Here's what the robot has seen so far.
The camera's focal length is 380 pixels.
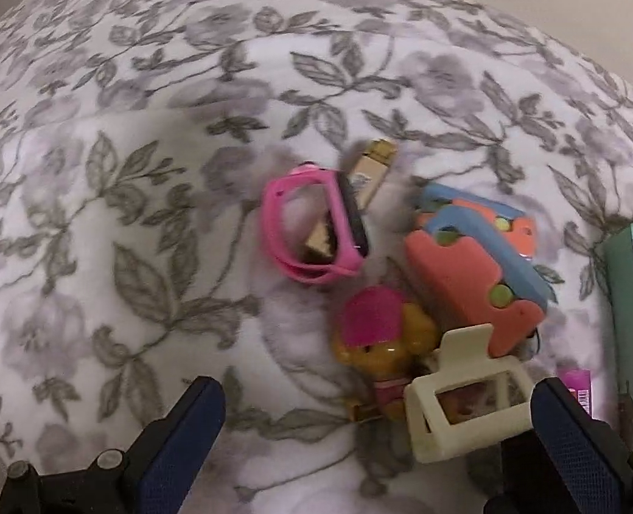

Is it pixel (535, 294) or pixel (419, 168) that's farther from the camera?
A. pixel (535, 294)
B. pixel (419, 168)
B
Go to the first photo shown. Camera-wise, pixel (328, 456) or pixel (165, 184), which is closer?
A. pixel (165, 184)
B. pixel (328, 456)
B
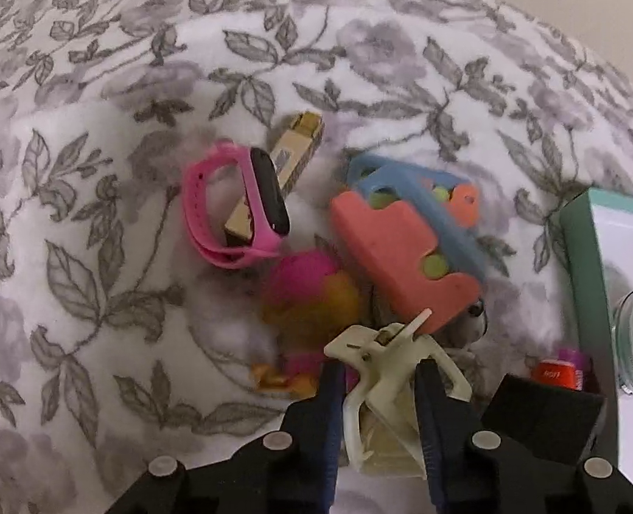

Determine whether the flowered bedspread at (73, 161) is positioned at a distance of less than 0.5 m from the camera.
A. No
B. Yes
B
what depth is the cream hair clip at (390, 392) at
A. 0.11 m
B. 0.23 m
A
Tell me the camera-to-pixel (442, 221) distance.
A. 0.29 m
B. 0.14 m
B
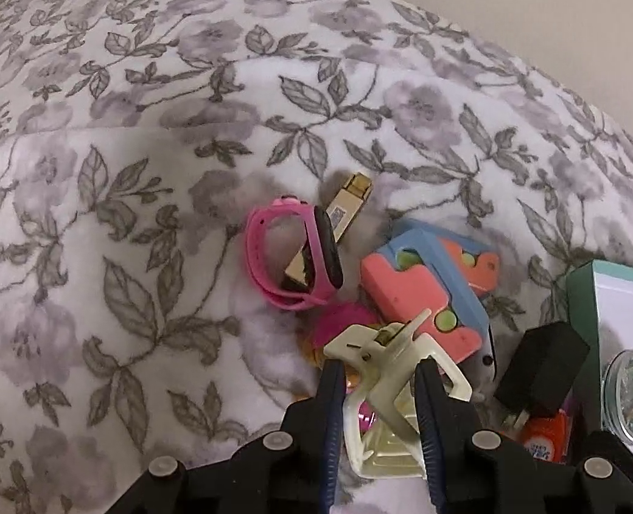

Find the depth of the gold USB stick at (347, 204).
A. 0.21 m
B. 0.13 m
A
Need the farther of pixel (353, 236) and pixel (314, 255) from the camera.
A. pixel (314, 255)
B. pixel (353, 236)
B
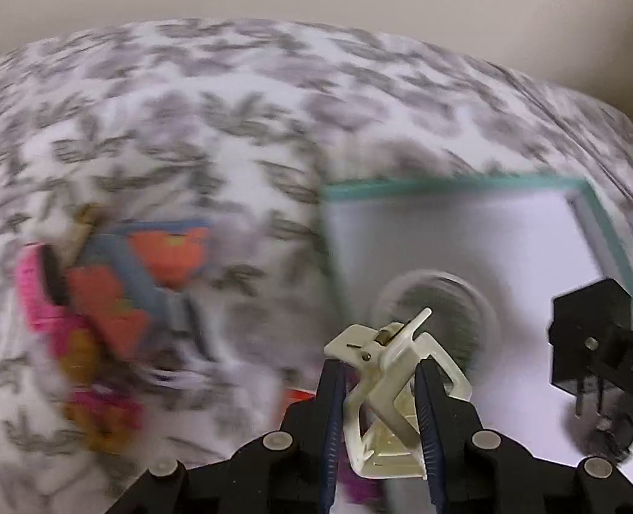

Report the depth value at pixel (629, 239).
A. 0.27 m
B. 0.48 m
A
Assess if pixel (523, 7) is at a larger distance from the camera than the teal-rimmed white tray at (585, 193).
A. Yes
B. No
A
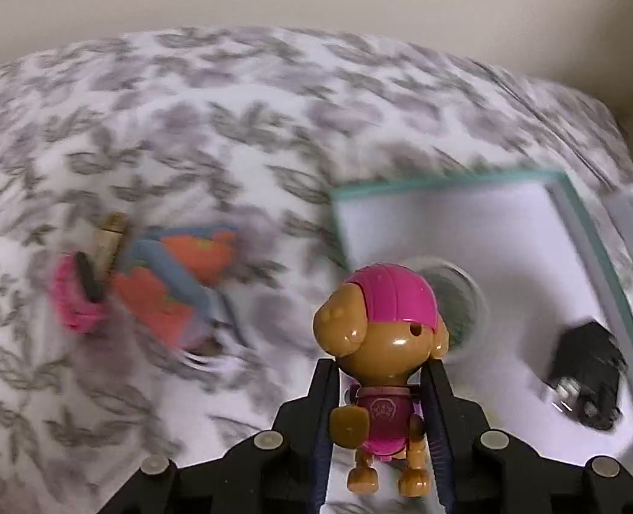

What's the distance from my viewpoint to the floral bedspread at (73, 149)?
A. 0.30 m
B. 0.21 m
A
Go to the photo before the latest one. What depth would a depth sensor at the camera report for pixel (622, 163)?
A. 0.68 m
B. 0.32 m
B
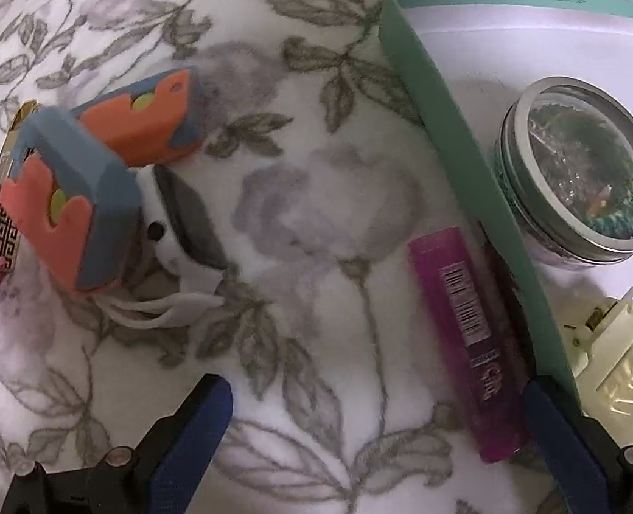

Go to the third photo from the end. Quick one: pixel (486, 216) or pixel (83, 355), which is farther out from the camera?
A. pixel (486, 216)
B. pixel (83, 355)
A
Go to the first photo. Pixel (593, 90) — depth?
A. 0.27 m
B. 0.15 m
A
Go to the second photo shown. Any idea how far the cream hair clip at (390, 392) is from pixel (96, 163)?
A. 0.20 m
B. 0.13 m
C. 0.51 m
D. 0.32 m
A
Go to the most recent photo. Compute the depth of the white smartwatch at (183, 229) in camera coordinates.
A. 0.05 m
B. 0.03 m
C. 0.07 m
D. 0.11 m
D
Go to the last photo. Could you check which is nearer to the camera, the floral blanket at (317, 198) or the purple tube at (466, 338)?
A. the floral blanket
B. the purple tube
B
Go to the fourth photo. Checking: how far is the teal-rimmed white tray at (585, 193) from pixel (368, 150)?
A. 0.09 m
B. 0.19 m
B
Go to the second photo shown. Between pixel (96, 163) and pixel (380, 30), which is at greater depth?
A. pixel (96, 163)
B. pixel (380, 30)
B
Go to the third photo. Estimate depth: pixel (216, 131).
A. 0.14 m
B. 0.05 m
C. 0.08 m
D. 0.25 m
D
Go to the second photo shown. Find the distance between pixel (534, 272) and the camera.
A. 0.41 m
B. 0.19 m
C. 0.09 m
B
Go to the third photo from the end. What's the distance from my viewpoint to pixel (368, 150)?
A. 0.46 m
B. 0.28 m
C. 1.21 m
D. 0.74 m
B
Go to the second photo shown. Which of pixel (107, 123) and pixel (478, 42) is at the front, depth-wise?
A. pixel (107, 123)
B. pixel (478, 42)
A
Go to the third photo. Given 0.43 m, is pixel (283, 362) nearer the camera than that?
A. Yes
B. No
A
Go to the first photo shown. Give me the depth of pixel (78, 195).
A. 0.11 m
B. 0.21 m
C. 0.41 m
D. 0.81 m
B
